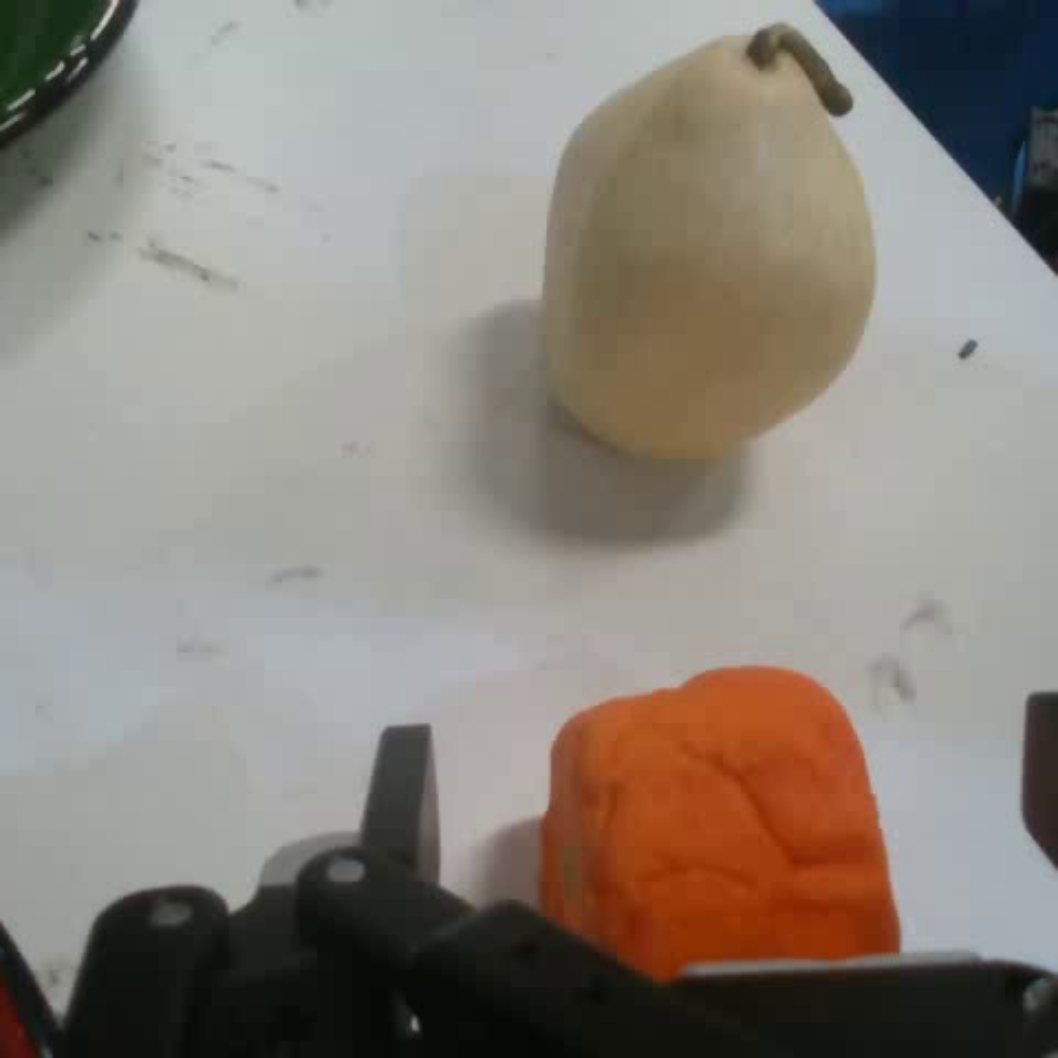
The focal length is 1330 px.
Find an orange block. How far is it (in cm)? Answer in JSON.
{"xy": [717, 823], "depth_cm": 20.0}
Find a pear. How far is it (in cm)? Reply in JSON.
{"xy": [708, 247], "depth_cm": 24.4}
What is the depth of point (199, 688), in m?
0.249
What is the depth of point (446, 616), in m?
0.269
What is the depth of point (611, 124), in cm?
26.2
